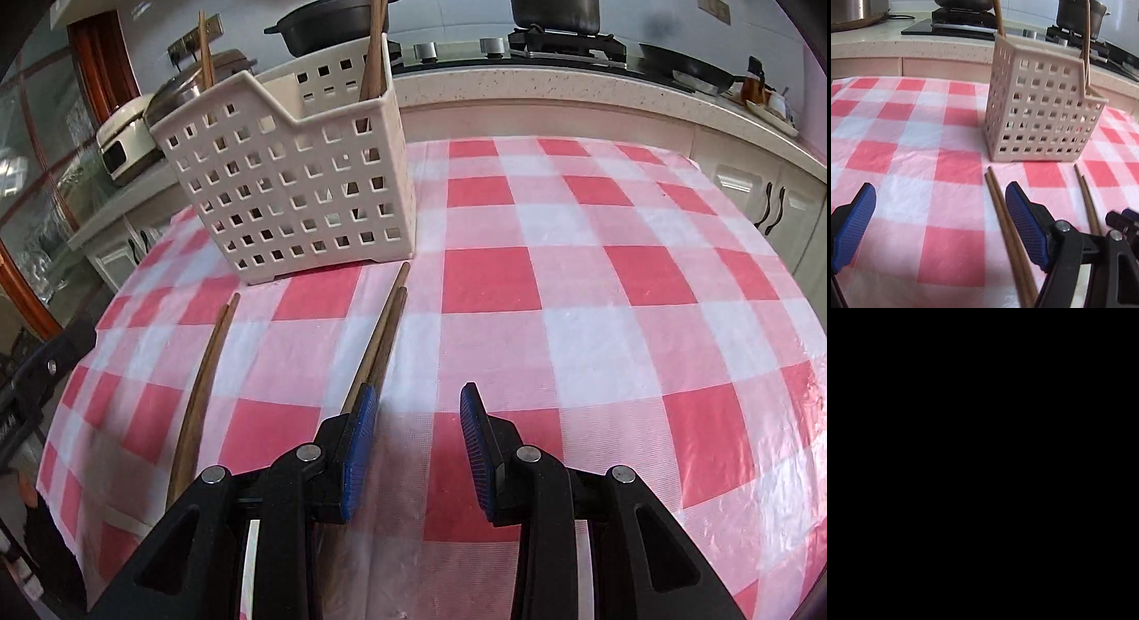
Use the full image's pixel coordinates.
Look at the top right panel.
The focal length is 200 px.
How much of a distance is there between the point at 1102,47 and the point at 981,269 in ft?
2.700

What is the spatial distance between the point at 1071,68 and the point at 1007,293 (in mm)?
223

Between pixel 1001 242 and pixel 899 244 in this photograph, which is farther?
pixel 1001 242

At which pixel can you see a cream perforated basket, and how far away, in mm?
(1037, 104), 216 mm

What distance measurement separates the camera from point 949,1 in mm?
505

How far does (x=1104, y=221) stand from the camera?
221 mm

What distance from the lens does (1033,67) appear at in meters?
0.186

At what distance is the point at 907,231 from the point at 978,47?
1.238 ft

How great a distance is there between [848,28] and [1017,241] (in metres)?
0.767

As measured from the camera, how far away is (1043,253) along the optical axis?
0.074 m

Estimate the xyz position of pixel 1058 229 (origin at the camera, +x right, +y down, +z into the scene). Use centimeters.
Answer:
(3.3, 3.2, 8.0)

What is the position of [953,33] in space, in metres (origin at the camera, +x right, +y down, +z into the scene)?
(-0.068, -0.303, 0.446)

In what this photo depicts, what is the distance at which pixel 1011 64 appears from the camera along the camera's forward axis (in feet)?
0.604

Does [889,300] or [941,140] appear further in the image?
[941,140]

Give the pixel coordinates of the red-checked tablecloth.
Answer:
(888, 154)

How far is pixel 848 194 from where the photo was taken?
0.599ft

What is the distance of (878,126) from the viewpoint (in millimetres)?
279

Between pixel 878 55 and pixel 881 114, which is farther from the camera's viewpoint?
pixel 878 55

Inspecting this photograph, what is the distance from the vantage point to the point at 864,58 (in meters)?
0.380
